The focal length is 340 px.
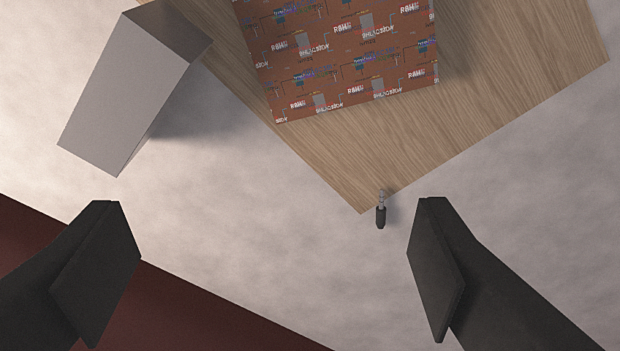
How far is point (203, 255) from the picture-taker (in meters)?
0.49

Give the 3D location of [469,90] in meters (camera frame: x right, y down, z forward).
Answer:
(0.163, -0.087, 0.351)

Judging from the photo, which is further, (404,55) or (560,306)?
(560,306)

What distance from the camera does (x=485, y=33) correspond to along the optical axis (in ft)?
1.05

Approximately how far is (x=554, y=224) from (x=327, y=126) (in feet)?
1.10

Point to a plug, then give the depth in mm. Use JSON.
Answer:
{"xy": [381, 210], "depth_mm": 428}

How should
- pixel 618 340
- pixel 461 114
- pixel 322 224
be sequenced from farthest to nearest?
pixel 618 340 → pixel 322 224 → pixel 461 114

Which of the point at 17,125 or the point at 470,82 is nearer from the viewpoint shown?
the point at 470,82

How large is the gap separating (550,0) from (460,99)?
0.11 meters

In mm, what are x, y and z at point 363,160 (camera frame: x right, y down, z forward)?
(63, -17, 400)

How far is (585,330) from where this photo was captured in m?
0.59

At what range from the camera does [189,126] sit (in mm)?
378

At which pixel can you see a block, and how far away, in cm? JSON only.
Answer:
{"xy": [133, 85], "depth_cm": 27.4}

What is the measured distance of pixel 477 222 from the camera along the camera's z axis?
0.45 meters

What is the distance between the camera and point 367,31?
0.30 m

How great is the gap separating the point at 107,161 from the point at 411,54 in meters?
0.29

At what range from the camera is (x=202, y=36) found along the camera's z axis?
12.33 inches

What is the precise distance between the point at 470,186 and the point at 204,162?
1.060ft

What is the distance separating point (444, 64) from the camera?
0.34 metres
